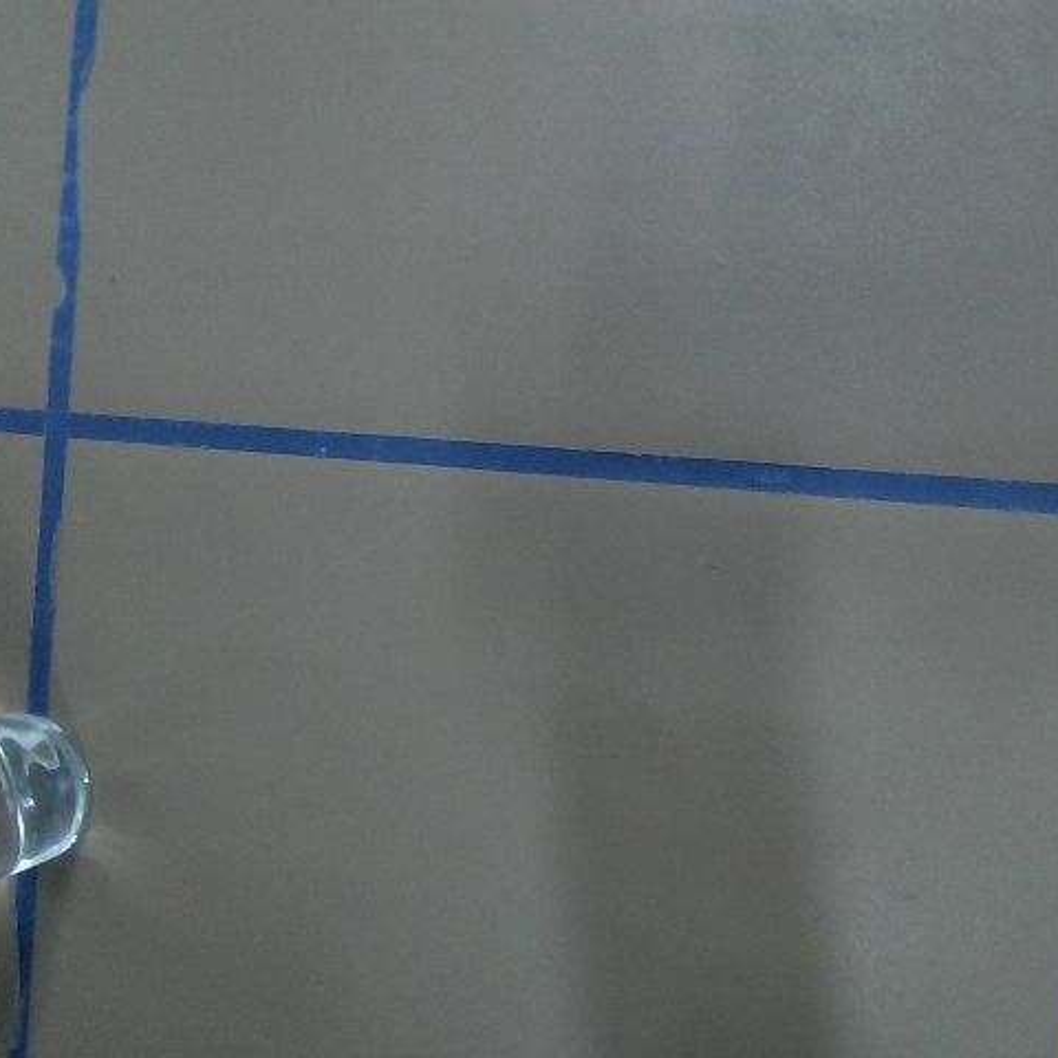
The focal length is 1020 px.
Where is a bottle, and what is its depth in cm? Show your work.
Position in the image: (20, 772)
Opposite edges: (22, 715), (22, 869)
Size in the image = 869 - 715 = 154 px
Physical size ≈ 5.7 cm
Depth = focal length × physical size / size in the image = 1020 × 5.7 / 154 = 37.8 cm
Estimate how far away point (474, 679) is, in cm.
37.0
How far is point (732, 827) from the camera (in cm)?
35.5
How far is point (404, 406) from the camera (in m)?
0.373
